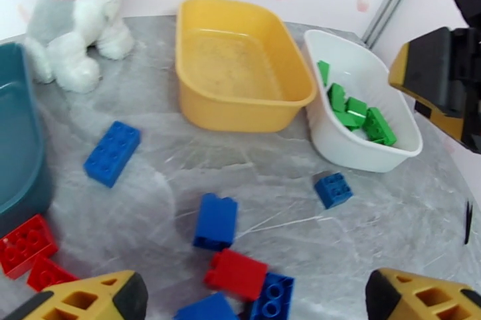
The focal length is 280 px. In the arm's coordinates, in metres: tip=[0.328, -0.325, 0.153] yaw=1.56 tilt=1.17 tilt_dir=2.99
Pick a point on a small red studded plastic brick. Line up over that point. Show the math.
Small red studded plastic brick: at (45, 275)
Going straight down, the gripper lands at: (211, 311)
Error right in the image ≈ -0.138 m
Error up in the image ≈ -0.001 m
Image right, in the arm's axes = (cos(yaw), sin(yaw)) = (cos(1.56), sin(1.56)) = (0.011, 1.000)
Image up, in the arm's axes = (-sin(yaw), cos(yaw)) = (-1.000, 0.011)
Move = error right × image right + error up × image up = -0.138 × (0.011, 1.000) + (-0.001) × (-1.000, 0.011) = (-0.001, -0.138) m
Goal = tip + move = (0.328, -0.325) + (-0.001, -0.138) = (0.327, -0.463) m
Distance to move = √((-0.001)² + (-0.138)²) = 0.138 m
Lined up to begin with (within 0.02 m)? 0.138 ≥ 0.02, so no
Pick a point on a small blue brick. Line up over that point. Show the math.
Small blue brick: at (103, 165)
Going straight down, the gripper lands at: (211, 311)
Error right in the image ≈ -0.109 m
Error up in the image ≈ 0.112 m
Image right, in the arm's axes = (cos(yaw), sin(yaw)) = (cos(1.56), sin(1.56)) = (0.011, 1.000)
Image up, in the arm's axes = (-sin(yaw), cos(yaw)) = (-1.000, 0.011)
Move = error right × image right + error up × image up = -0.109 × (0.011, 1.000) + 0.112 × (-1.000, 0.011) = (-0.113, -0.108) m
Goal = tip + move = (0.328, -0.325) + (-0.113, -0.108) = (0.215, -0.433) m
Distance to move = √((-0.113)² + (-0.108)²) = 0.156 m
Lined up to begin with (within 0.02 m)? 0.156 ≥ 0.02, so no
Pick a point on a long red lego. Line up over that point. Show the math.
Long red lego: at (238, 275)
Going straight down, the gripper lands at: (211, 311)
Error right in the image ≈ 0.020 m
Error up in the image ≈ 0.031 m
Image right, in the arm's axes = (cos(yaw), sin(yaw)) = (cos(1.56), sin(1.56)) = (0.011, 1.000)
Image up, in the arm's axes = (-sin(yaw), cos(yaw)) = (-1.000, 0.011)
Move = error right × image right + error up × image up = 0.020 × (0.011, 1.000) + 0.031 × (-1.000, 0.011) = (-0.031, 0.020) m
Goal = tip + move = (0.328, -0.325) + (-0.031, 0.020) = (0.297, -0.305) m
Distance to move = √((-0.031)² + 0.020²) = 0.037 m
Lined up to begin with (within 0.02 m)? 0.037 ≥ 0.02, so no
